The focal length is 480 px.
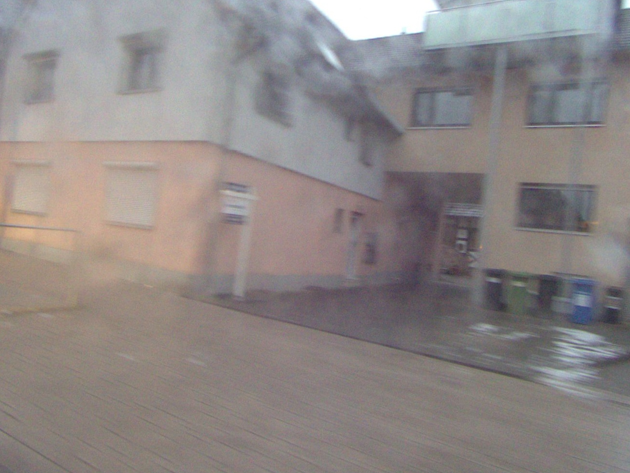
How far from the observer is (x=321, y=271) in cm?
1308

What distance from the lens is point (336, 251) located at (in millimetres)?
13760

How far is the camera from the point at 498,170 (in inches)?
561

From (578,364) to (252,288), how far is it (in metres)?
6.35

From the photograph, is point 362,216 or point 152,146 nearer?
point 152,146

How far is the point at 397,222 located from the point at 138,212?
10009mm

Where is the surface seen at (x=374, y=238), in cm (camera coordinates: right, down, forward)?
(196, 8, 1568)

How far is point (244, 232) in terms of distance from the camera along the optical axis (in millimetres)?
10117

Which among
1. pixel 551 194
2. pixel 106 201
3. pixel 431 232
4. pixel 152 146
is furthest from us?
pixel 431 232

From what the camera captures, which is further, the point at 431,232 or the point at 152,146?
the point at 431,232

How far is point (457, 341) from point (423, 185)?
449 inches

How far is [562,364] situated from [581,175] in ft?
26.6

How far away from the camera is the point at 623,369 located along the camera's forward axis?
7.17 metres

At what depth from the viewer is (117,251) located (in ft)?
33.5

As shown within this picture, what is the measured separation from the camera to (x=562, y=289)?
11680mm

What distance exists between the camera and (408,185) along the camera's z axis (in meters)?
18.0

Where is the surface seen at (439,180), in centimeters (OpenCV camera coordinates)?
(433, -187, 1655)

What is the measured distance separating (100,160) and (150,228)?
2.31 metres

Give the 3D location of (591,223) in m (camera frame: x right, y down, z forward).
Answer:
(7.64, -0.36, 13.06)

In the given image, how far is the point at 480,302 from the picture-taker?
12789 millimetres

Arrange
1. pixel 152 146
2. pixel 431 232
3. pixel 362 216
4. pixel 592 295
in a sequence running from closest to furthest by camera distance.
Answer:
pixel 152 146
pixel 592 295
pixel 362 216
pixel 431 232

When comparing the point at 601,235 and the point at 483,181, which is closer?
the point at 601,235

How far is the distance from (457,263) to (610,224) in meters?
16.8
